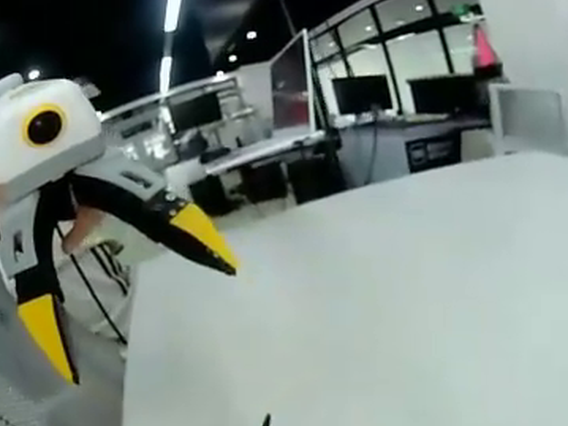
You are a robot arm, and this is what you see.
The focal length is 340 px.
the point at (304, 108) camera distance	69.8 centimeters
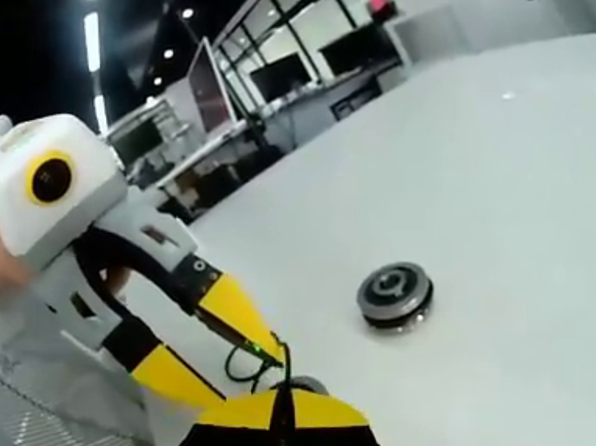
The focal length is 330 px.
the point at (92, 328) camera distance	12.3 centimeters
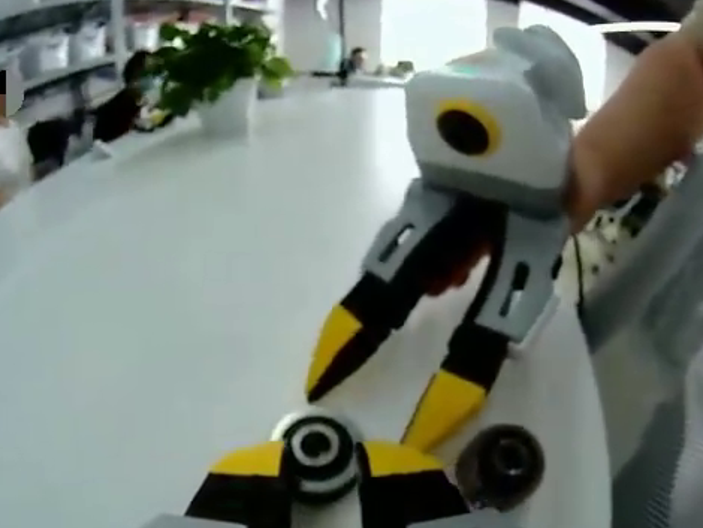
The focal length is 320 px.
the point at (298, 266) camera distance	24.6 centimeters
